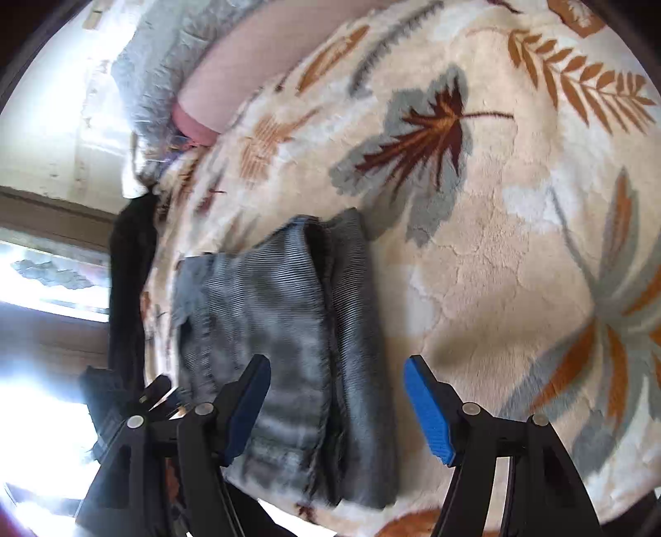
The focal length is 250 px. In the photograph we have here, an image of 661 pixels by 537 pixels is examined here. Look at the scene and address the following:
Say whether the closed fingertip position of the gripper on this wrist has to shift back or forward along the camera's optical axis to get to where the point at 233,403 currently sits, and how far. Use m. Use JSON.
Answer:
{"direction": "back", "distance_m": 0.052}

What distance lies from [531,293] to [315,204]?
0.17m

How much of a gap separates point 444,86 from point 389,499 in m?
0.29

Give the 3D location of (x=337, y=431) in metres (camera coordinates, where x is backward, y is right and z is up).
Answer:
(-0.130, 0.002, -0.081)

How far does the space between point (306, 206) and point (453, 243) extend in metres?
0.14

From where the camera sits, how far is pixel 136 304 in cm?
57.2

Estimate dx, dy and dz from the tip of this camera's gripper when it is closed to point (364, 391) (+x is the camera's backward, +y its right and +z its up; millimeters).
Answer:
(-1, 15, -18)

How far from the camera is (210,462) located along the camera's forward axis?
5.0 centimetres

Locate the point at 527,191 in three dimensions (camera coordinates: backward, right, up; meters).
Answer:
(-0.098, 0.102, 0.053)

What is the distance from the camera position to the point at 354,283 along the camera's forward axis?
14.8 cm

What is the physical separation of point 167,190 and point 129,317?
1.296 feet

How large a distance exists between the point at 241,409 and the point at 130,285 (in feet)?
2.45

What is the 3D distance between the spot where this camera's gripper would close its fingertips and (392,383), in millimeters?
36

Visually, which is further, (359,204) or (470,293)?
(359,204)

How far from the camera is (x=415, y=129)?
15.4 cm

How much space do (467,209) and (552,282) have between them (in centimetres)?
6.2

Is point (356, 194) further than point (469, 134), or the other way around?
point (356, 194)

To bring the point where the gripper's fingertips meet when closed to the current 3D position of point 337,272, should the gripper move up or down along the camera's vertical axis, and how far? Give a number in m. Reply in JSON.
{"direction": "up", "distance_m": 0.047}

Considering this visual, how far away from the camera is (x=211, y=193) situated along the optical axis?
397 millimetres

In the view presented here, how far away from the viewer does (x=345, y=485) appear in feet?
0.39

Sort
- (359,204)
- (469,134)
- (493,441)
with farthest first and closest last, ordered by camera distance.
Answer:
(359,204) > (469,134) > (493,441)

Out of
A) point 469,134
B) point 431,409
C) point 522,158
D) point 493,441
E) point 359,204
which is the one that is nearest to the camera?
point 493,441

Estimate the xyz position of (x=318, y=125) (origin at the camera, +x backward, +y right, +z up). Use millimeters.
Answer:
(-228, -17, 175)

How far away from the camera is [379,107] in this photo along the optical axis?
0.589 feet

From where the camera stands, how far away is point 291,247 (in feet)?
0.48

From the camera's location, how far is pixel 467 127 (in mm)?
125

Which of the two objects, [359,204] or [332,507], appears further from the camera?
[359,204]
